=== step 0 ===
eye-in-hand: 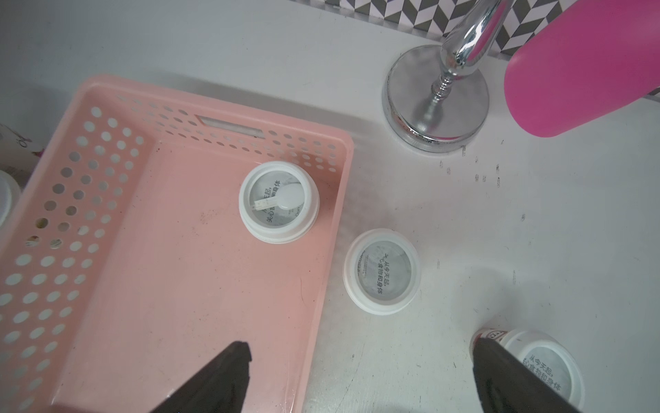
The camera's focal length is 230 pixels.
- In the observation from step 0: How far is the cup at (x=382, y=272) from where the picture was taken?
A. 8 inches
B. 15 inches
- A
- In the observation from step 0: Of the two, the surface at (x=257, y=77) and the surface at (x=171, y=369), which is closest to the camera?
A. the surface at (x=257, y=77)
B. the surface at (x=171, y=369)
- B
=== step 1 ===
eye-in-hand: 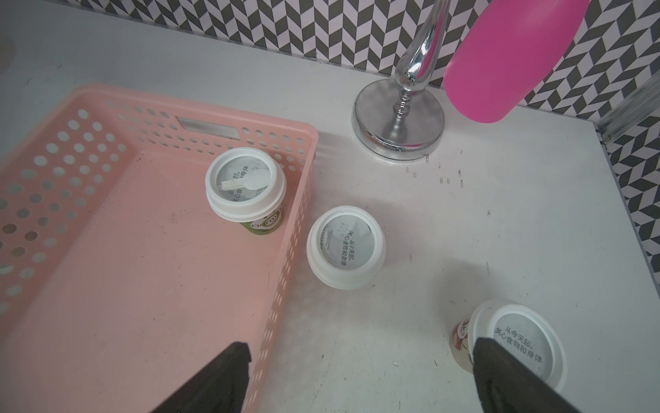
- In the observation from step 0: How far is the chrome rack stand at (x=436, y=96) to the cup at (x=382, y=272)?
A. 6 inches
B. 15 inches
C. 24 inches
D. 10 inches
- D
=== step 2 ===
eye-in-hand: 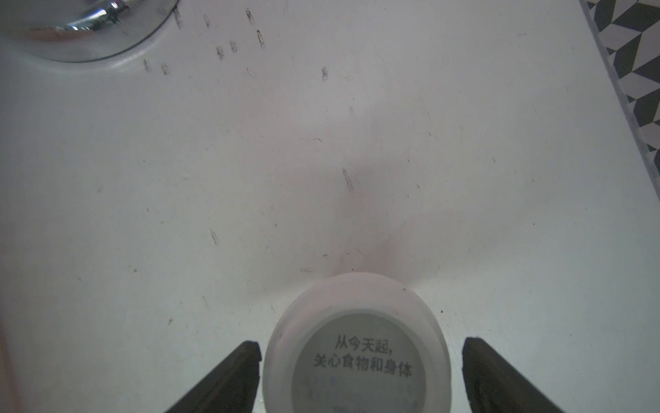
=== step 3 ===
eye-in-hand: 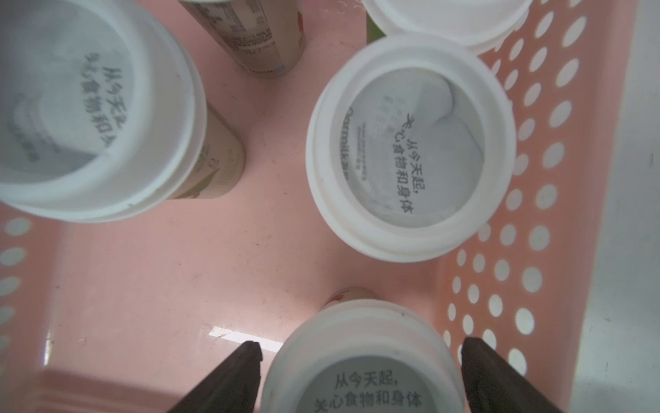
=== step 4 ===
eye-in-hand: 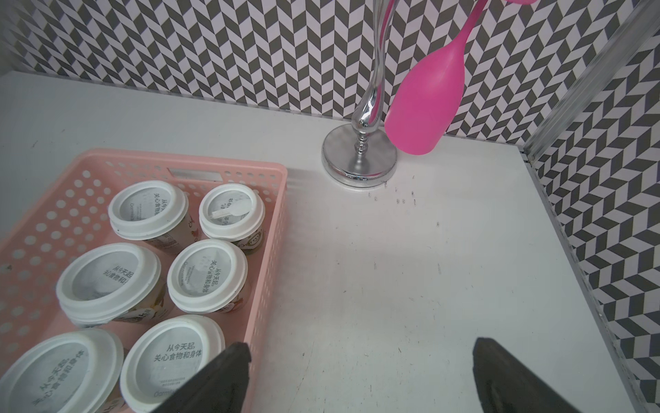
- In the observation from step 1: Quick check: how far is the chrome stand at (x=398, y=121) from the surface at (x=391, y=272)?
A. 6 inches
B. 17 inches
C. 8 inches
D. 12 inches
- C
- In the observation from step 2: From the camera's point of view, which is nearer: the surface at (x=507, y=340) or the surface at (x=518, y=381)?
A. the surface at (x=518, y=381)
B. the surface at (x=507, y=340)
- A
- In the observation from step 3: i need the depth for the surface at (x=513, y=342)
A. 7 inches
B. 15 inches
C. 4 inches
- C
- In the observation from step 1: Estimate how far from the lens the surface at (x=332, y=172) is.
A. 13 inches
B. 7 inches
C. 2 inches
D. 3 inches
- A
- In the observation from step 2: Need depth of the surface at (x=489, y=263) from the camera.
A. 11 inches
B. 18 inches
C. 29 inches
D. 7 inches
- D
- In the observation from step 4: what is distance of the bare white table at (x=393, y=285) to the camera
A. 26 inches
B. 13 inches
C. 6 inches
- B
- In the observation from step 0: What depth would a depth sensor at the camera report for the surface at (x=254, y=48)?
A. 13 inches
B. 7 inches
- A
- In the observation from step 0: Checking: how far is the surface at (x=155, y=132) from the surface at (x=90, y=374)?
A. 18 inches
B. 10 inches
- B
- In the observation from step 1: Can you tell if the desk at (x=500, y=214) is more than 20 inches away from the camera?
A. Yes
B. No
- B
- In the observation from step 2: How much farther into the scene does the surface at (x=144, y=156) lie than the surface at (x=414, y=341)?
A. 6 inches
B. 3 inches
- B
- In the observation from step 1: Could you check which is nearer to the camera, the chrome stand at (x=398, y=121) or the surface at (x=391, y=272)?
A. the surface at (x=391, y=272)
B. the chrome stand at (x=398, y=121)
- A
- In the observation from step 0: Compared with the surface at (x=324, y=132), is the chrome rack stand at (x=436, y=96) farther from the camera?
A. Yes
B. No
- A
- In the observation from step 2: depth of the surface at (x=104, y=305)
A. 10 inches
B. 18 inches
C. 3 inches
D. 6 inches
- D
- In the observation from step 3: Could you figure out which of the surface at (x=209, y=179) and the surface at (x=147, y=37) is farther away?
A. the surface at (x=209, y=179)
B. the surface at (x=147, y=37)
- A
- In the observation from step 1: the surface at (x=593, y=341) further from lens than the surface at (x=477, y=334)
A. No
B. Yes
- B
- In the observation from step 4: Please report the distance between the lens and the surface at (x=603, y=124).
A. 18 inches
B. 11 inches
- A
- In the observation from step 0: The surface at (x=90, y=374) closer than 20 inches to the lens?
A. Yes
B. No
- A
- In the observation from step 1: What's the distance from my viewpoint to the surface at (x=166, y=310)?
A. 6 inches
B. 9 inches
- B
